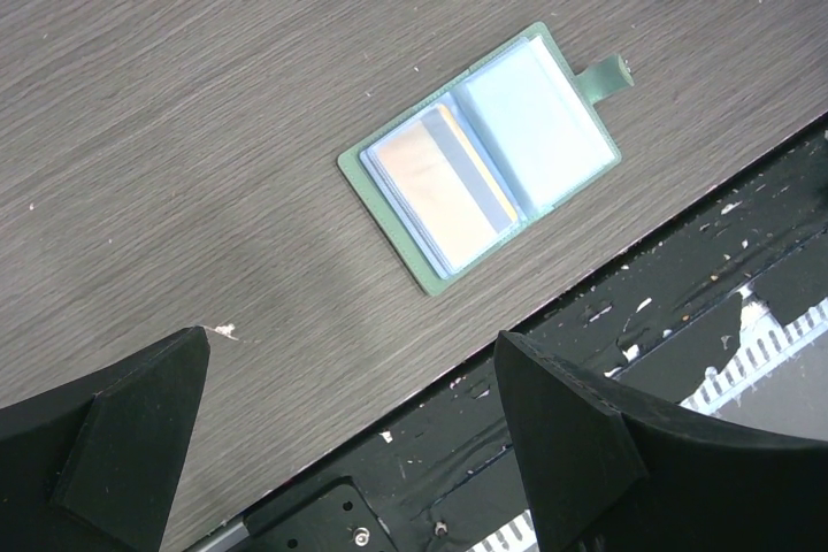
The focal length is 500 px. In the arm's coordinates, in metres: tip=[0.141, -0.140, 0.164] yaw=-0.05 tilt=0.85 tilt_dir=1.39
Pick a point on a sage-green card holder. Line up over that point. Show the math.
Sage-green card holder: pixel (499, 146)
Going straight down, the gripper lands at: (313, 299)
Gap right in the picture: about 0.112 m
Gap up in the picture: about 0.094 m
Picture right, in the arm's axes = (cos(yaw), sin(yaw)) = (cos(-0.05), sin(-0.05)) = (0.999, -0.050)
Picture up, in the arm's axes = (-sin(yaw), cos(yaw)) = (0.050, 0.999)
Move = gap right * picture right + gap up * picture up = 0.112 * (0.999, -0.050) + 0.094 * (0.050, 0.999) = (0.117, 0.088) m
New position = tip + move = (0.141, -0.140) + (0.117, 0.088) = (0.258, -0.052) m
Distance to move = sqrt(0.117^2 + 0.088^2) = 0.146 m
Lined up before moving (within 0.02 m)? 0.146 >= 0.02, so no
